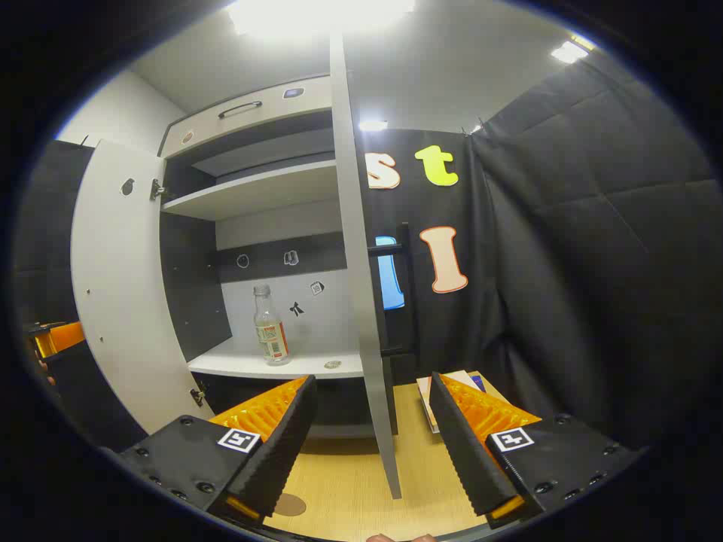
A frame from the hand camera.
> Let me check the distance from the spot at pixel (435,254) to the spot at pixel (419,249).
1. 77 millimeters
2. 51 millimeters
1
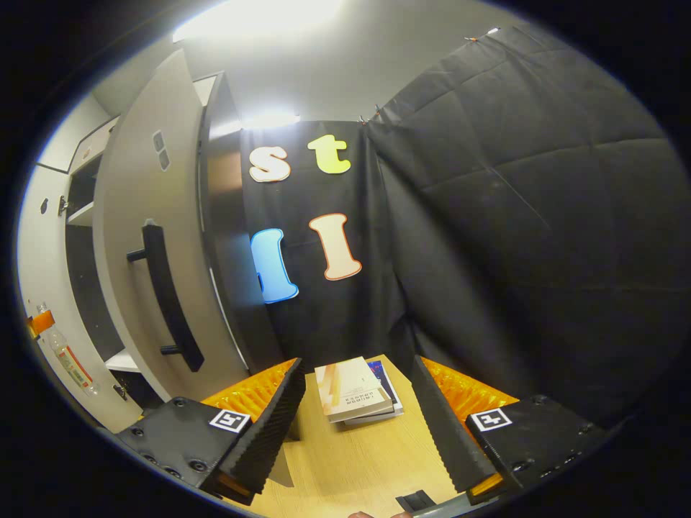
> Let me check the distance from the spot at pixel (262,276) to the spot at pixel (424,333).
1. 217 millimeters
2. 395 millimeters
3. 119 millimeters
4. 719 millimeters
4
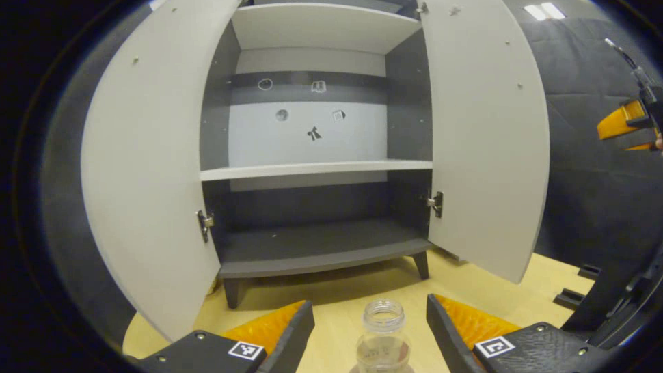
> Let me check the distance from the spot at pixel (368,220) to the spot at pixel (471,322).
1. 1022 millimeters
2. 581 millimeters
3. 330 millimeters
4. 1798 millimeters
2
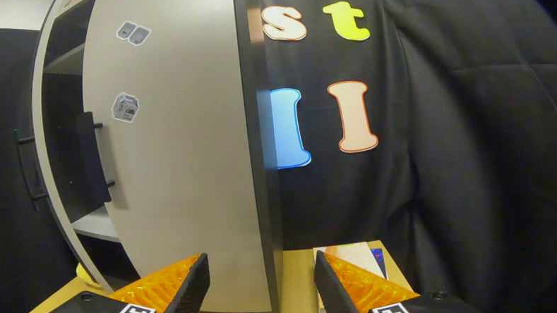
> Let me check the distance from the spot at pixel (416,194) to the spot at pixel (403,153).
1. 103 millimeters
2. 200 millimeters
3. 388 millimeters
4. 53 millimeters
2
